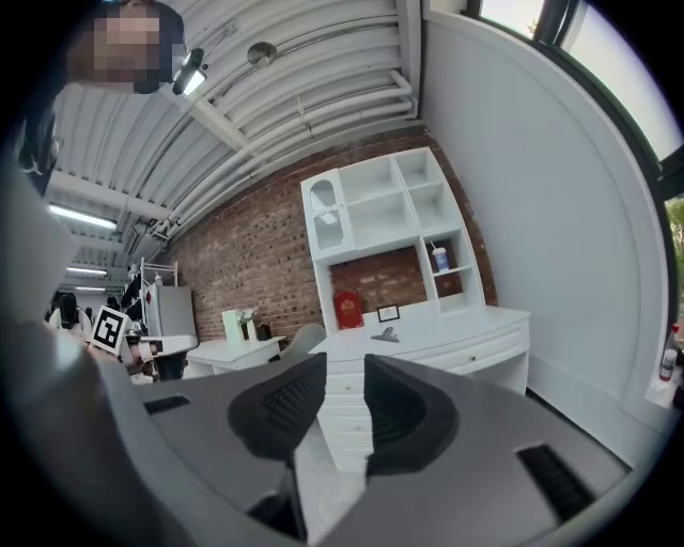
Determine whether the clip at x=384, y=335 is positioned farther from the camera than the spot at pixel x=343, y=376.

Yep.

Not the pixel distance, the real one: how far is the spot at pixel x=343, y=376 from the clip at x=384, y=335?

26.6 centimetres.

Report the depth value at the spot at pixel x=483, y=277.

106.7 centimetres.

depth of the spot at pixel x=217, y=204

184.5 centimetres.

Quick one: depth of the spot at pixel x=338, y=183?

105.4 centimetres.

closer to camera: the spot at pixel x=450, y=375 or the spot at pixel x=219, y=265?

The spot at pixel x=450, y=375.

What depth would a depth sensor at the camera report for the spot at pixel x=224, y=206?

181.2 centimetres.

